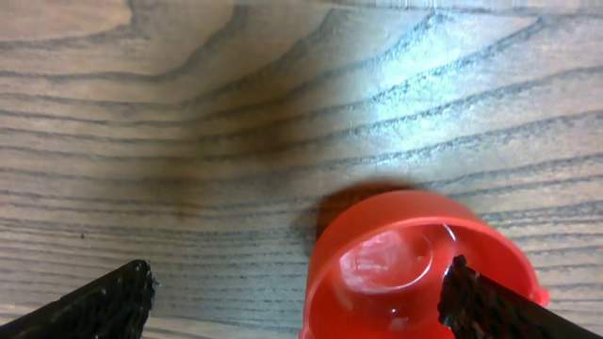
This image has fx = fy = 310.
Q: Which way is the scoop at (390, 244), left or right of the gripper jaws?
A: right
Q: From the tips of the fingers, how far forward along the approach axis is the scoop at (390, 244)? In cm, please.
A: ~1.6 centimeters
